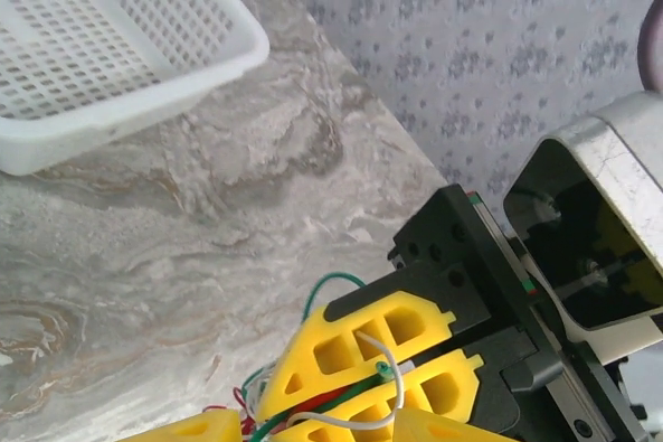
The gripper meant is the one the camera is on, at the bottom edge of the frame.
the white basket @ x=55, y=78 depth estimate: 375 mm.
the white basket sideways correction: 226 mm left.
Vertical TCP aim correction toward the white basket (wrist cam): Up.
